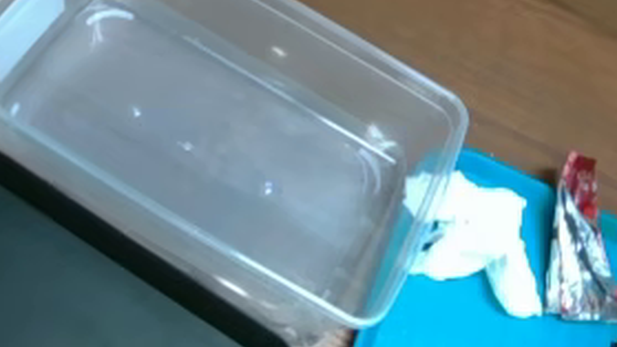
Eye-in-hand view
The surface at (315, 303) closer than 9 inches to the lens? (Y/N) N.
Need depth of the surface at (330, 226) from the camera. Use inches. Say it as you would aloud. Twenty-two inches.
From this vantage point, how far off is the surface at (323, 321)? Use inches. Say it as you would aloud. Eighteen inches.
